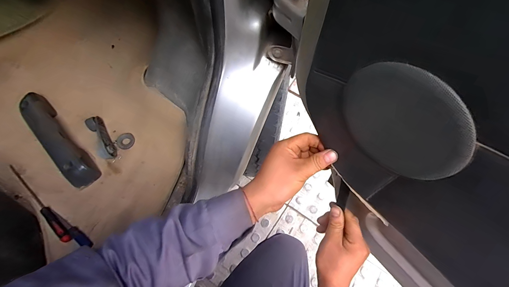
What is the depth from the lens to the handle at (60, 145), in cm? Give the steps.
Edges: (24, 96), (90, 184)
Actual size across the view ≈ 24.3 cm
Size in the image = sqrt((90 - 24)^2 + (184 - 96)^2) = 110 px
Focal length ≈ 250 px
Distance = focal length * actual size / size in the image = 250 * 24.3 / 110 = 55.2 cm
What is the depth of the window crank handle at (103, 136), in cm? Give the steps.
Edges: (91, 116), (113, 158)
Actual size across the view ≈ 10.5 cm
Size in the image = sqrt((113 - 91)^2 + (158 - 116)^2) = 47 px
Distance = focal length * actual size / size in the image = 250 * 10.5 / 47 = 55.9 cm
